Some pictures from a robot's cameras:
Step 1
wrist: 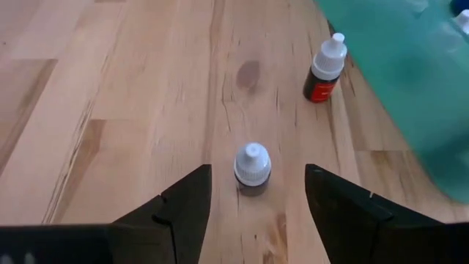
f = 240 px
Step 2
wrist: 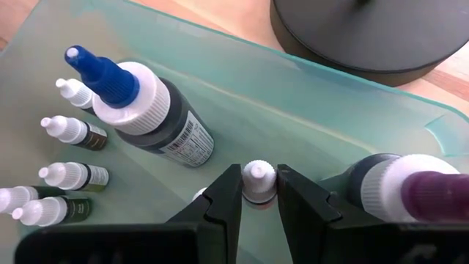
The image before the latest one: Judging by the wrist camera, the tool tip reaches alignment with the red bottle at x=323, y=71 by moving up.
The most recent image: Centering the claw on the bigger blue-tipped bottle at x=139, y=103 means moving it 4.7 centimetres left and 3.5 centimetres up.
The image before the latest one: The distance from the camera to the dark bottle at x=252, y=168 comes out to 10.4 centimetres.
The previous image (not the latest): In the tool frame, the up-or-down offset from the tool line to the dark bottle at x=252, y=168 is 0.5 centimetres up.
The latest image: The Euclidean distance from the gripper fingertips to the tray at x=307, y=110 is 8.9 centimetres.
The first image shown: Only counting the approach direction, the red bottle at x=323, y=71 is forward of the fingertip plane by 4.8 centimetres.
